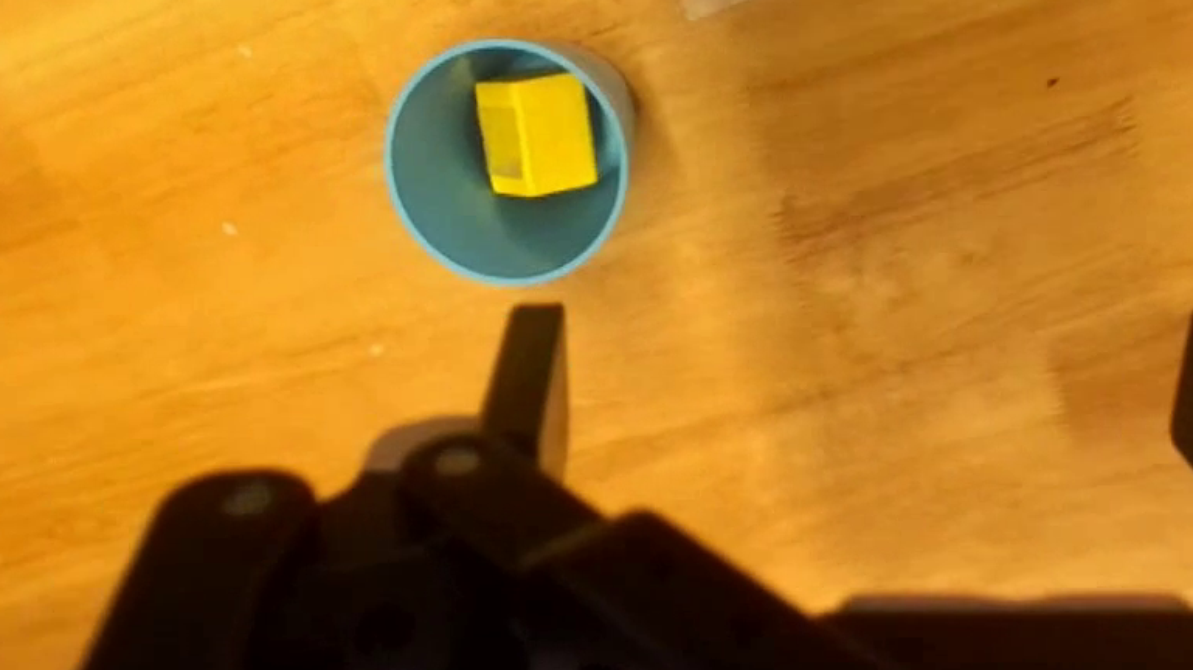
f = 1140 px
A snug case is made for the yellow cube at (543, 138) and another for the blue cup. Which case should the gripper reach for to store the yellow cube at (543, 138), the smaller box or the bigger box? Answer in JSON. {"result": "the smaller box"}
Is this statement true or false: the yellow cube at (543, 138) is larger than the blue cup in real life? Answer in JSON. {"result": "false"}
